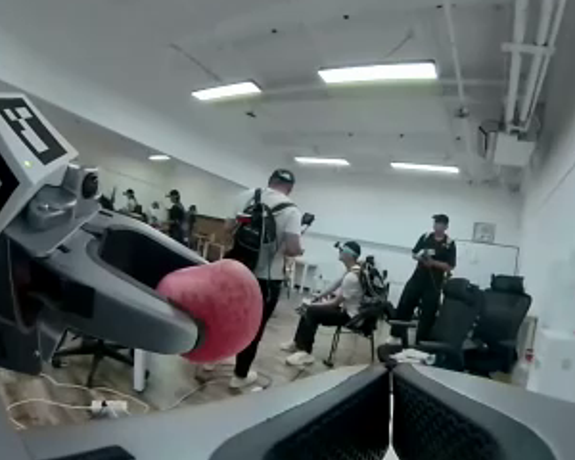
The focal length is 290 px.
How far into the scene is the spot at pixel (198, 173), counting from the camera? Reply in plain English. In this image, the depth of the spot at pixel (198, 173) is roughly 5.43m.
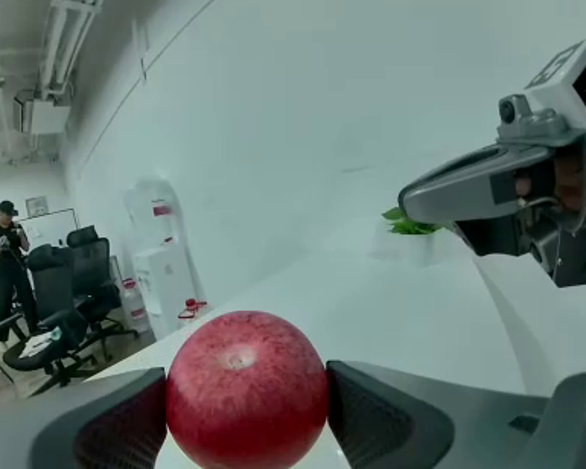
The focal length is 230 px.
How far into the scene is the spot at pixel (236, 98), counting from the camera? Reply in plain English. In this image, the depth of the spot at pixel (236, 98) is roughly 1.00m.
